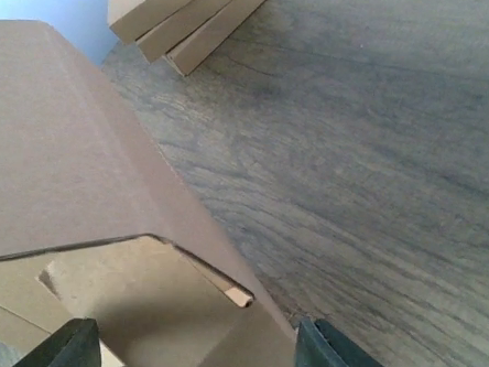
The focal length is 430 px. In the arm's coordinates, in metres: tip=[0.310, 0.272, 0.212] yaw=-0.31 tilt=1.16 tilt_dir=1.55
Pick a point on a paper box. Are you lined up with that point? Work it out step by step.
Paper box: at (88, 227)
Spot straight below the gripper: (197, 343)
Error right in the picture ≈ 0.000 m
Error up in the picture ≈ 0.011 m
Picture right, in the arm's axes = (cos(yaw), sin(yaw)) = (cos(-0.31), sin(-0.31)) = (0.952, -0.305)
Picture up, in the arm's axes = (-sin(yaw), cos(yaw)) = (0.305, 0.952)
Move = error right × picture right + error up × picture up = 0.000 × (0.952, -0.305) + 0.011 × (0.305, 0.952) = (0.003, 0.010) m
Goal = tip + move = (0.310, 0.272) + (0.003, 0.010) = (0.313, 0.282) m
Length of the move = √(0.003² + 0.010²) = 0.010 m
Lined up (within 0.02 m)? 0.010 < 0.02, so yes
